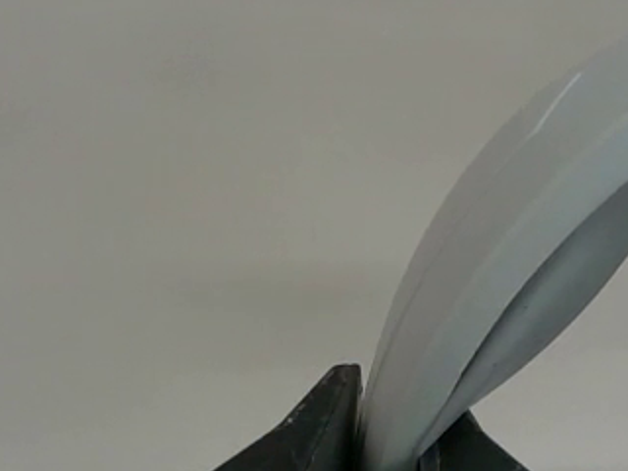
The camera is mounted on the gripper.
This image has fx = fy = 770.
farther item, pixel x=389, y=448 vs pixel x=140, y=18 - pixel x=140, y=18
d(pixel x=454, y=348, pixel x=26, y=89) - 35.4 cm
distance from camera to pixel x=454, y=348 - 9.4 cm
distance to pixel x=311, y=379 minus distance to pixel x=448, y=265 - 44.6 cm
closest to lens, pixel x=26, y=89 or pixel x=267, y=316 - pixel x=26, y=89
